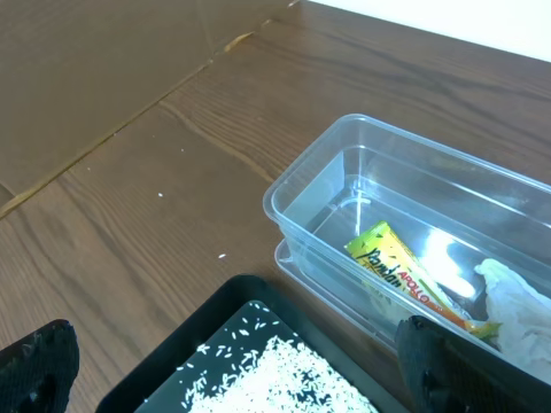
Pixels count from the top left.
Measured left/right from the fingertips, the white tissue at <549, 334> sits twenty-three centimetres right.
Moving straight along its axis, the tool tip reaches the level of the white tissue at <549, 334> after thirteen centimetres.
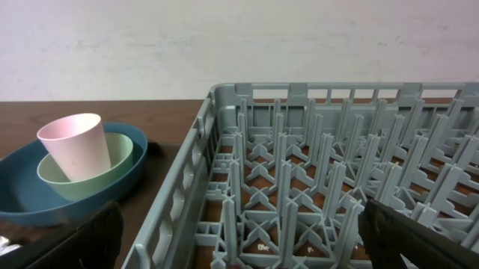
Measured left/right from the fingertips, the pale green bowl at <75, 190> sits twenty centimetres left.
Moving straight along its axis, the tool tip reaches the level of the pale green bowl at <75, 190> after sixteen centimetres.
